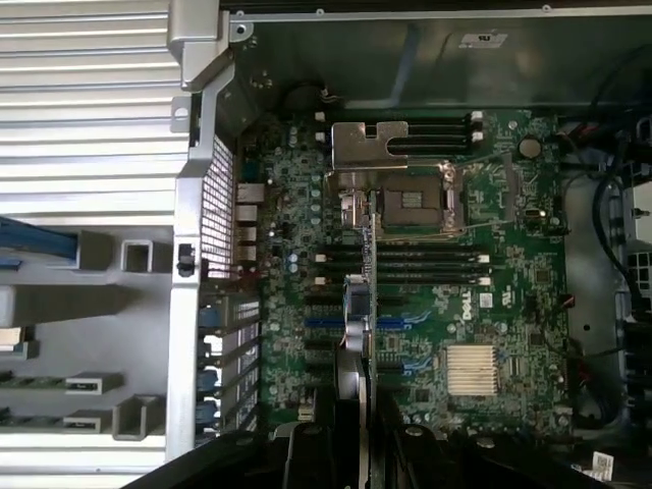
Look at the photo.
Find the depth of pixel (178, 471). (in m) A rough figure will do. 0.09m.
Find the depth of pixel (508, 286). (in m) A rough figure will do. 0.37m.
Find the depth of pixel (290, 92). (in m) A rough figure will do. 0.36m.
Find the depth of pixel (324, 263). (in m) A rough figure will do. 0.38m.
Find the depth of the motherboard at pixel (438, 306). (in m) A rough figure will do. 0.37m.
